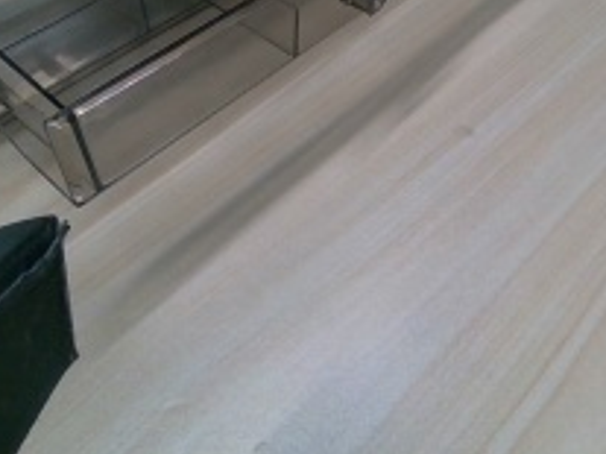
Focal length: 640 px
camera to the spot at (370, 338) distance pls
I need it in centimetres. 16.9 centimetres
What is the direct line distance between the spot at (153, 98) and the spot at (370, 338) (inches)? 3.3 inches
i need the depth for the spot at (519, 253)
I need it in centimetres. 18.3 centimetres
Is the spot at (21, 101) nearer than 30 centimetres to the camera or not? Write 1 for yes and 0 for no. 1
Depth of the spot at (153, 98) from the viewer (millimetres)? 154 millimetres
